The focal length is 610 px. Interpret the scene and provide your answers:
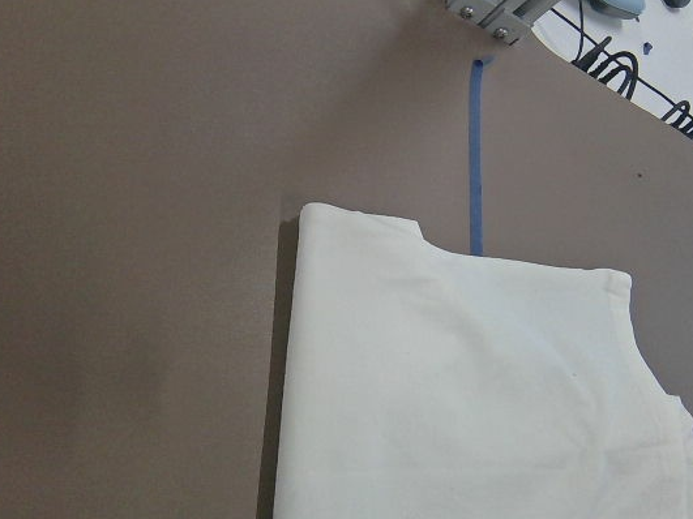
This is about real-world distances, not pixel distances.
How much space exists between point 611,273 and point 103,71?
356 millimetres

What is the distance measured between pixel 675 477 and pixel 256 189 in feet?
1.090

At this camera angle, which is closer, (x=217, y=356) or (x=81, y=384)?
(x=81, y=384)

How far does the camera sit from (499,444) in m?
0.330

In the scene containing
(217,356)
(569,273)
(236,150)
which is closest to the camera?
(217,356)

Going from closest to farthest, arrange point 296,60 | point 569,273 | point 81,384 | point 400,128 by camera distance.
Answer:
point 81,384, point 296,60, point 400,128, point 569,273

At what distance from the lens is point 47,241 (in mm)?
245

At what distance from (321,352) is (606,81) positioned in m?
0.493

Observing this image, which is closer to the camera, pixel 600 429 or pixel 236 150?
pixel 236 150

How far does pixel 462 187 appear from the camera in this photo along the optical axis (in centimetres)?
38.7

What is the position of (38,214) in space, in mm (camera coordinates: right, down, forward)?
(-123, -18, 246)

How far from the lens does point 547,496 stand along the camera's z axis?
0.335 metres

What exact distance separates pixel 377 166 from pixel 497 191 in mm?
97

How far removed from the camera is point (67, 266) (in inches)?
9.66

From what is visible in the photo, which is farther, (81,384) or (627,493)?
(627,493)

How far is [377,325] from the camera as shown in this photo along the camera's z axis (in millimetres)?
315

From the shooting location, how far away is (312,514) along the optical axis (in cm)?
26.1

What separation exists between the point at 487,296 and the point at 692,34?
33.04 inches

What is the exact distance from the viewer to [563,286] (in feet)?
1.332

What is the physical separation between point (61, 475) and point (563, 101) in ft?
1.422

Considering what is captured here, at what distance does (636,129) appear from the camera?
0.534 m

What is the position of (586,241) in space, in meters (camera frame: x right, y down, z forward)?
(0.175, -0.013, 0.441)

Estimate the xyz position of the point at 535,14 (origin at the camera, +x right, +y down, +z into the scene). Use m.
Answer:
(0.134, -0.173, 0.433)
